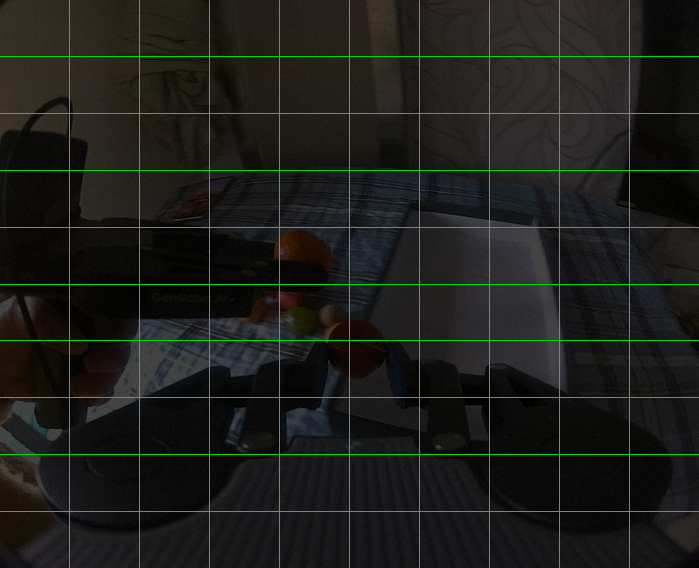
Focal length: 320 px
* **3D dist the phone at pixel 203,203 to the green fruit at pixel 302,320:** 38.8 cm
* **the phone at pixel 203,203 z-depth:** 55.7 cm
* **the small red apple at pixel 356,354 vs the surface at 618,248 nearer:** the small red apple at pixel 356,354
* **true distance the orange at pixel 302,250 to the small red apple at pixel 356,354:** 9.5 cm
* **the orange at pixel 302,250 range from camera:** 19.9 cm
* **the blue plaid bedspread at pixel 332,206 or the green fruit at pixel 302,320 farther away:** the blue plaid bedspread
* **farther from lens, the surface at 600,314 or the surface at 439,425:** the surface at 600,314
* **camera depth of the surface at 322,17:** 46.9 cm
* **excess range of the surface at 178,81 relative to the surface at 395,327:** 21.2 cm
